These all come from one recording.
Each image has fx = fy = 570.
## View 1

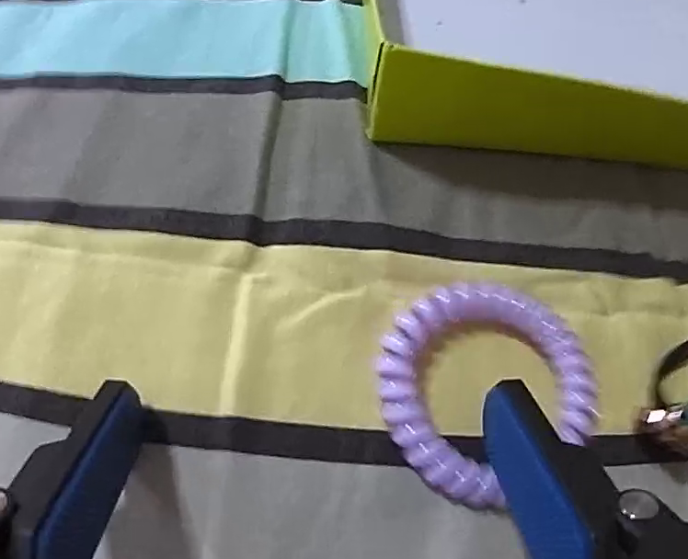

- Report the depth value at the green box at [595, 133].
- roughly 0.148 m
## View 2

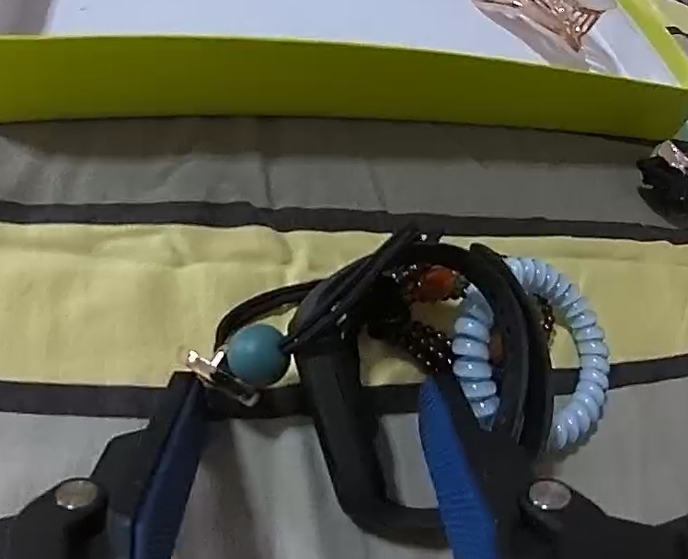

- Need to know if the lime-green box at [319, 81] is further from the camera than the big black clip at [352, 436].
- yes
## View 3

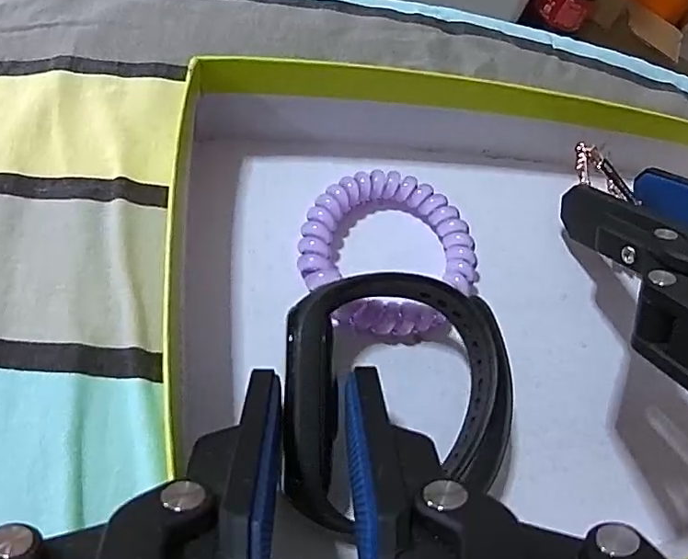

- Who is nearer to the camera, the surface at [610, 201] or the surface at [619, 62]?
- the surface at [610, 201]
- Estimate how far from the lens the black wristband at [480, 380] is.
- roughly 0.132 m
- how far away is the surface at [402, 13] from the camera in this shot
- roughly 0.225 m
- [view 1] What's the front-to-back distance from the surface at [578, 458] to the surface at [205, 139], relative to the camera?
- roughly 0.066 m
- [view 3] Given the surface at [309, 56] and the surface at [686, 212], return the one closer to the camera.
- the surface at [686, 212]
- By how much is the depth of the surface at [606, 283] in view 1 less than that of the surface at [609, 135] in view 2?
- 0.067 m
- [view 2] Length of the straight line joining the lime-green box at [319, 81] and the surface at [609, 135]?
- roughly 0.129 m
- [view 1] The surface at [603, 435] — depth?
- roughly 0.124 m
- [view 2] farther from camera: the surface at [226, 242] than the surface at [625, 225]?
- no
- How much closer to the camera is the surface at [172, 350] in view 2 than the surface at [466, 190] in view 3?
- 0.054 m
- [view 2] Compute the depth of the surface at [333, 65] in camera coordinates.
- roughly 0.153 m
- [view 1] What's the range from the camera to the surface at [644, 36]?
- roughly 0.195 m
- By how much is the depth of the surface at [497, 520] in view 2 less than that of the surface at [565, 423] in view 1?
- 0.044 m
